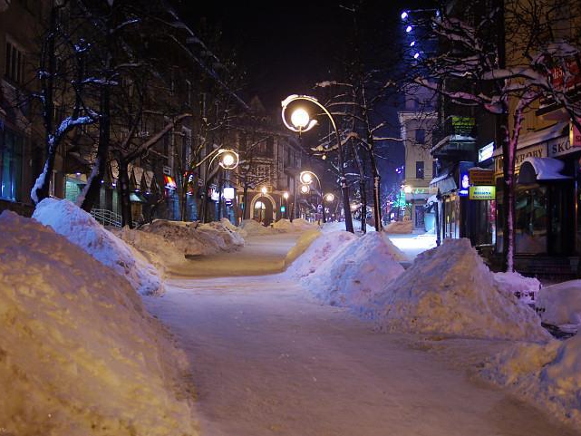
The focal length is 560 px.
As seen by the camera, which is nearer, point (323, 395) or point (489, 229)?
point (323, 395)

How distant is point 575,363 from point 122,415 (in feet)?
13.6

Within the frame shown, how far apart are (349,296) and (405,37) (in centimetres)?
784

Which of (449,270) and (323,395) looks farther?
(449,270)

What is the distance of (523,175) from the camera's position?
19939 millimetres

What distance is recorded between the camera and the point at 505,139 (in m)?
14.2

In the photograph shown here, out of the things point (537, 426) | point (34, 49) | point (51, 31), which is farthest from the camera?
point (34, 49)

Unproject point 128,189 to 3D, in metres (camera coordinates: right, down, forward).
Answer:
(-7.56, -1.31, 25.97)

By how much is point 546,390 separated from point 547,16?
35.2 ft

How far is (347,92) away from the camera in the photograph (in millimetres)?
28873

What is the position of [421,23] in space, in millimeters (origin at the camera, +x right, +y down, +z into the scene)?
(3208, -4793, 13852)

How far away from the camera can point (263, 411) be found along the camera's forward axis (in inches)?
205

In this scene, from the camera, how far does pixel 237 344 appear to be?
787 centimetres

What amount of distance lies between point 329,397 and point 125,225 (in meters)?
19.1

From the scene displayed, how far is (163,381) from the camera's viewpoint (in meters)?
5.05

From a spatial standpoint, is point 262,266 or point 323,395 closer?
point 323,395

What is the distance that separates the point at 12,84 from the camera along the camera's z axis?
24.9m

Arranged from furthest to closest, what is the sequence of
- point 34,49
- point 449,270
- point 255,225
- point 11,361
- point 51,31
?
point 255,225
point 34,49
point 51,31
point 449,270
point 11,361

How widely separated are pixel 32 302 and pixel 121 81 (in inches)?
788

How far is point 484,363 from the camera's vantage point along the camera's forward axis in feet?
22.1

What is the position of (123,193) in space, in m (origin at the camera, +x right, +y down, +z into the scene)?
(-7.66, -1.12, 25.60)

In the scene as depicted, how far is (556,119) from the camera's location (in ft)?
63.0

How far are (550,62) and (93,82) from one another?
43.2 ft
